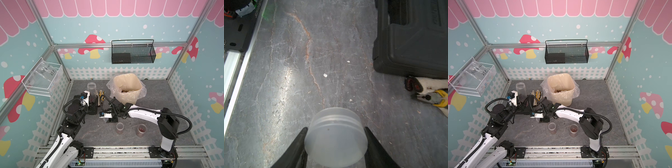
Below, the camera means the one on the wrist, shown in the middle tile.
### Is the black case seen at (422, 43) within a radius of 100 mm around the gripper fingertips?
nope

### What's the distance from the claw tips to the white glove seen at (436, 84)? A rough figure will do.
231 mm

